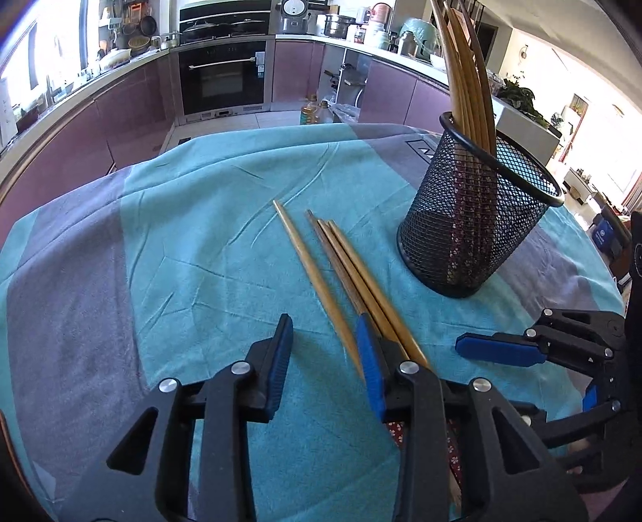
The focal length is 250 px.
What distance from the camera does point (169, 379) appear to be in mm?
65

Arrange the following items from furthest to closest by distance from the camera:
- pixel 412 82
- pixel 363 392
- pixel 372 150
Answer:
pixel 412 82 > pixel 372 150 > pixel 363 392

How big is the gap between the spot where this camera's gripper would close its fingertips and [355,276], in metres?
0.04

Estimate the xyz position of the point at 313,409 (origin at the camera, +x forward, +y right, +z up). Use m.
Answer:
(0.103, -0.005, -0.071)

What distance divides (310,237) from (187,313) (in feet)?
0.30

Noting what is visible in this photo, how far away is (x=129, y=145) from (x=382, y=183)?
130.5cm

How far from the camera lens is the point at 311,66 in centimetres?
172.3

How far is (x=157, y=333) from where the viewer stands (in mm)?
110

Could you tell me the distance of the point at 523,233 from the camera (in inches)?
4.13

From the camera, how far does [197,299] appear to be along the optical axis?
126 millimetres

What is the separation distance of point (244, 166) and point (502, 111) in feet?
2.35

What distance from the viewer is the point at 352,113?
53.87 inches

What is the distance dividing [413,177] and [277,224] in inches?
6.01

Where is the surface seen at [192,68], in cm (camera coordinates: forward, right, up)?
(136.0, -110.5, 161.4)

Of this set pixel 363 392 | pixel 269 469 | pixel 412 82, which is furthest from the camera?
pixel 412 82

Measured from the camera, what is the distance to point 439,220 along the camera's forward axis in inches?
5.17

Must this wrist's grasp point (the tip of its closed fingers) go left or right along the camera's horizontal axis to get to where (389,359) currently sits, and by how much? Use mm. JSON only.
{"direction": "right", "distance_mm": 25}

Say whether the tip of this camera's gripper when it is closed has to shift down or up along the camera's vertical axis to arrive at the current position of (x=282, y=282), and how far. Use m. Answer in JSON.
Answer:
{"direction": "up", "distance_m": 0.022}

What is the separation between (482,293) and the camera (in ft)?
0.52

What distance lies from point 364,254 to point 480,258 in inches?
3.01

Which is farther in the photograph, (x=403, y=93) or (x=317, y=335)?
(x=403, y=93)

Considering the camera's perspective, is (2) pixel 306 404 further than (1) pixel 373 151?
No

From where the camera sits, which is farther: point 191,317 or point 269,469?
point 191,317

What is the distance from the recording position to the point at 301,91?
1928 millimetres

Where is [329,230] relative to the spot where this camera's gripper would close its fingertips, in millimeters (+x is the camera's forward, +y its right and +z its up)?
(38, 3, 56)

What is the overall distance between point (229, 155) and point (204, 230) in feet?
0.29

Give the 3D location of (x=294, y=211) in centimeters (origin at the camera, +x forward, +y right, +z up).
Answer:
(17.8, -2.2, 3.7)
